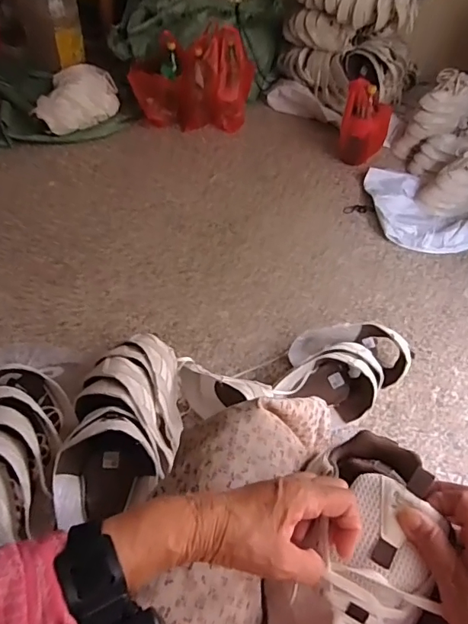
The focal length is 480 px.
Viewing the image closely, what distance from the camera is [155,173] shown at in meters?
1.471

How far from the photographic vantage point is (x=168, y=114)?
1.598 meters

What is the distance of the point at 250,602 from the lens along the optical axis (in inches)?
15.27

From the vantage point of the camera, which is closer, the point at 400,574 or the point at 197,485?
the point at 400,574

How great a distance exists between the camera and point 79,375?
1.002 metres

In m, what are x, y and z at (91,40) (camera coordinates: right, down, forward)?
(-0.530, -1.010, 1.800)

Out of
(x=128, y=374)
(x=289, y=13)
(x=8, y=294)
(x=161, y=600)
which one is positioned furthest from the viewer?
(x=289, y=13)

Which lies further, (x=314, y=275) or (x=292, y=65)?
(x=292, y=65)

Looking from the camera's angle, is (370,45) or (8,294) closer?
(8,294)

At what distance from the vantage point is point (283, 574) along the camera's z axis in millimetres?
320

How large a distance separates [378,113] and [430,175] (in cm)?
26.4

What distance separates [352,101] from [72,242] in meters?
0.930

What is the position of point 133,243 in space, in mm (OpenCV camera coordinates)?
(-263, -179, 1267)

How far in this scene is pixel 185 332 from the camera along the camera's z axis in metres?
1.089

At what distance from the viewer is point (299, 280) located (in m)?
1.220

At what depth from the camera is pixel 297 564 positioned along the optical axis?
0.328 metres

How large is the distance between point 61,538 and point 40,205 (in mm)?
1213

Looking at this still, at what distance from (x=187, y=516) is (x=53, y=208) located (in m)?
1.199

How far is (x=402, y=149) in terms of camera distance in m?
1.667

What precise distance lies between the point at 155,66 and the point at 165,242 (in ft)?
2.165

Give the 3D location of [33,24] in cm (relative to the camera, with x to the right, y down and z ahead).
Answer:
(-65.9, -94.1, 158.5)

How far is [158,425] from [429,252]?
2.988 feet

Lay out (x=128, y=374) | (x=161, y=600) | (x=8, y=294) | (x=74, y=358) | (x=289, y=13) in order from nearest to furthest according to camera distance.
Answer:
1. (x=161, y=600)
2. (x=128, y=374)
3. (x=74, y=358)
4. (x=8, y=294)
5. (x=289, y=13)
